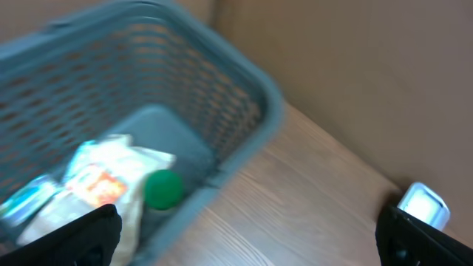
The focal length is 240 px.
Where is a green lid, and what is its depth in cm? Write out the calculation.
Position in the image: (163, 191)
Edge pixels: (163, 170), (163, 210)
Size in pixels = 210 − 170 = 40 px
Physical size ≈ 6.6 cm
Depth = focal length × physical size / size in pixels = 240 × 6.6 / 40 = 39.6 cm
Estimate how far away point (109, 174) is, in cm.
42.4
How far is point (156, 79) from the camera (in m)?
0.484
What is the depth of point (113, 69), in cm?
39.9
